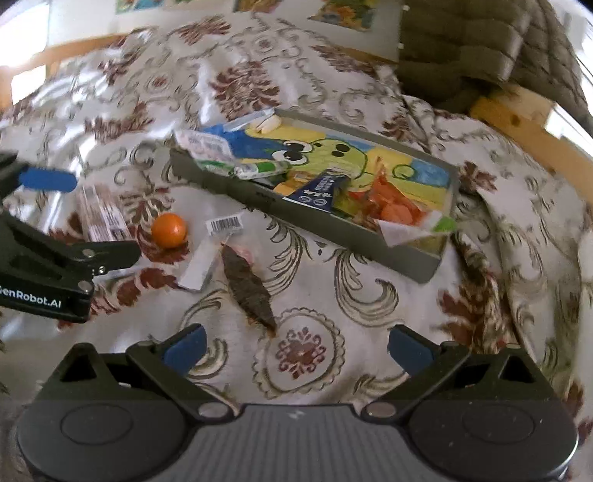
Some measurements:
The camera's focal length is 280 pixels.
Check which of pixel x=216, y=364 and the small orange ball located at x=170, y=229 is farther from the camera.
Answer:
small orange ball located at x=170, y=229
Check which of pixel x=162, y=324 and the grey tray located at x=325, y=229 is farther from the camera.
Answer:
grey tray located at x=325, y=229
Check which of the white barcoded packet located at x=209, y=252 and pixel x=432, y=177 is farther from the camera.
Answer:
pixel x=432, y=177
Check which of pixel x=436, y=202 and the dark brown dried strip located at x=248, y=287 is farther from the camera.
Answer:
pixel x=436, y=202
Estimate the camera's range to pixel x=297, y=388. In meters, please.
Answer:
0.171
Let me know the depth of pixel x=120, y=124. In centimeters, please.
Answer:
43.1
